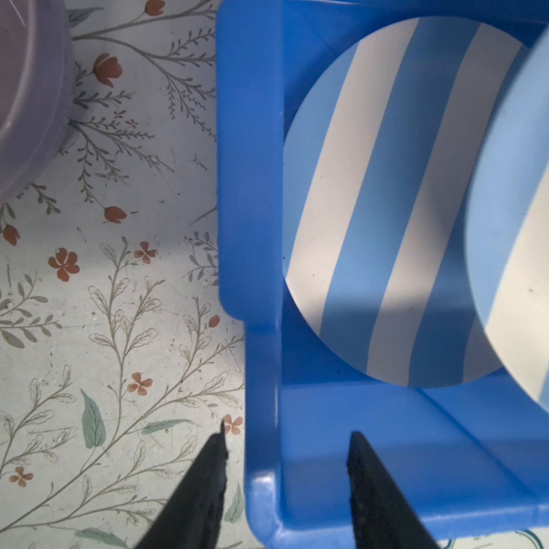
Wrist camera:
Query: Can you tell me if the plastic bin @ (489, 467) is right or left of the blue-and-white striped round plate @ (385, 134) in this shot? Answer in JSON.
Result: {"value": "right"}
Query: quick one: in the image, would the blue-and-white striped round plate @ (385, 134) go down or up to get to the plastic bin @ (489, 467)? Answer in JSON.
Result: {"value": "down"}
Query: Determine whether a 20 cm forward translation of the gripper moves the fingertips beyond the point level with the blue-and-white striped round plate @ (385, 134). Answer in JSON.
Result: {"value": true}
